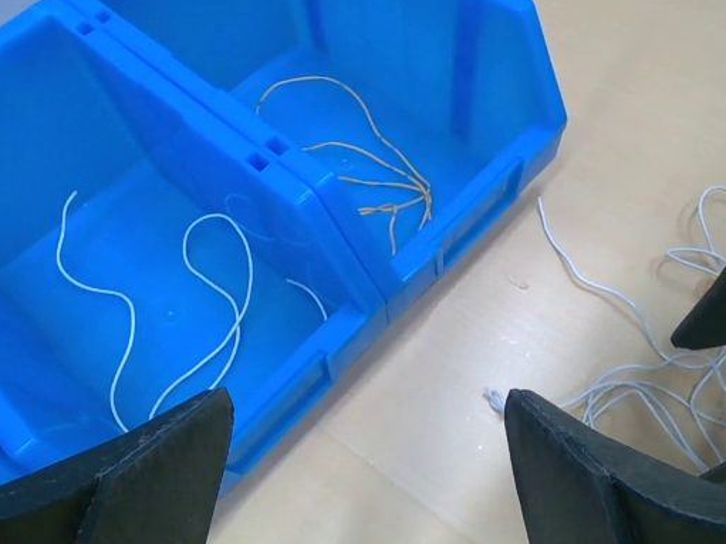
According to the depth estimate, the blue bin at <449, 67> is 0.331 metres from the camera.
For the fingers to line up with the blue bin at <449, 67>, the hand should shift 0.043 metres right.
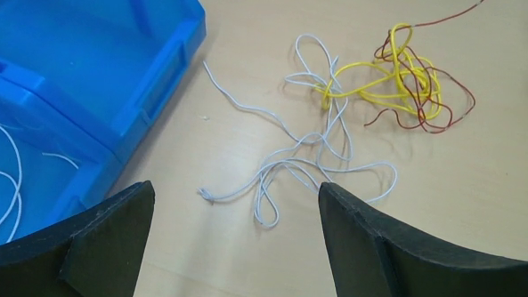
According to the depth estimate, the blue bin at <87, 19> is 0.368 metres from the camera.
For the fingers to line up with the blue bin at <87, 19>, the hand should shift 0.165 metres left.
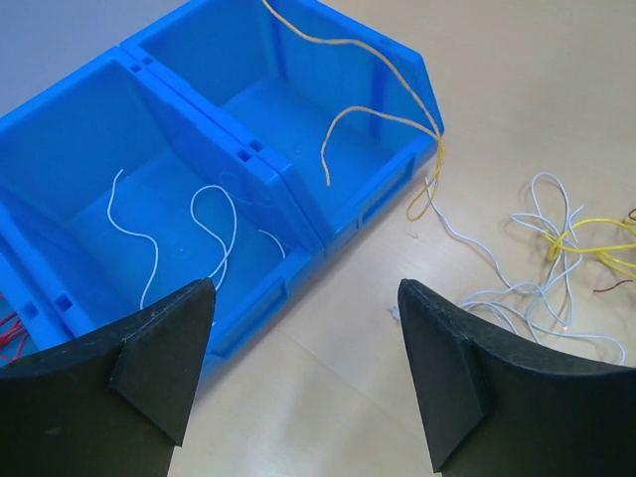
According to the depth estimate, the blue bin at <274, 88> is 0.442 metres from the camera.
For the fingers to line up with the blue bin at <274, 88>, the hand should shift 0.046 metres left.
